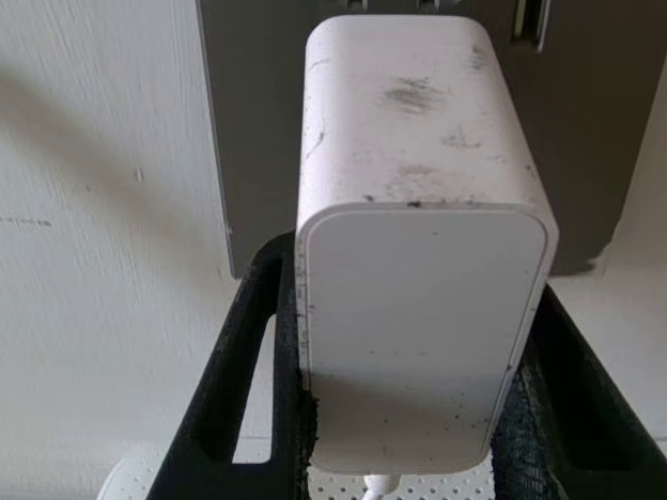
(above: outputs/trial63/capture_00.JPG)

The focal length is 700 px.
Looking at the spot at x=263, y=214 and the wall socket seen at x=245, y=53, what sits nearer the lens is the wall socket seen at x=245, y=53.
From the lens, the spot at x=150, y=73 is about 146 millimeters away.
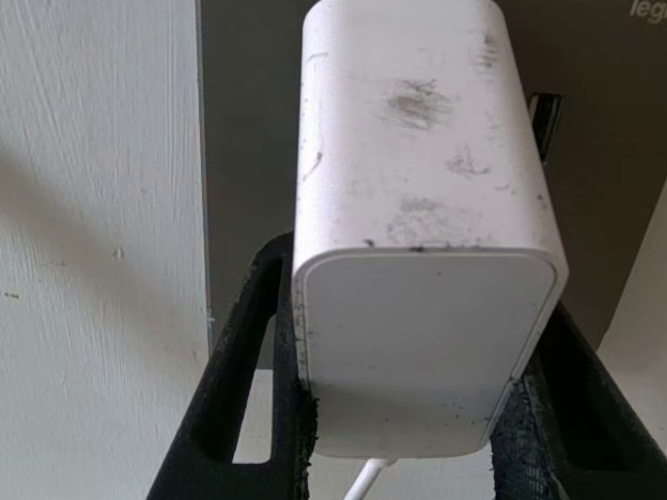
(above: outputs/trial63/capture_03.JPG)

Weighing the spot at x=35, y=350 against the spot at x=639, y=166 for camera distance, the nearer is the spot at x=639, y=166.
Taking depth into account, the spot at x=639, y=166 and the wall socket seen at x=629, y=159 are 3 millimeters apart.
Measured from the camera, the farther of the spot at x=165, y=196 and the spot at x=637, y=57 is the spot at x=165, y=196.
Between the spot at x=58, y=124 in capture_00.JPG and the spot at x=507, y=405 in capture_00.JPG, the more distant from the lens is the spot at x=58, y=124 in capture_00.JPG.
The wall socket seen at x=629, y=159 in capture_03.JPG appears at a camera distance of 129 millimeters.
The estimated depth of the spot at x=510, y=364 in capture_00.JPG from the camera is 92 millimeters.
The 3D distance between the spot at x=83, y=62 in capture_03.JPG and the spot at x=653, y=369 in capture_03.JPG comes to 146 millimeters.
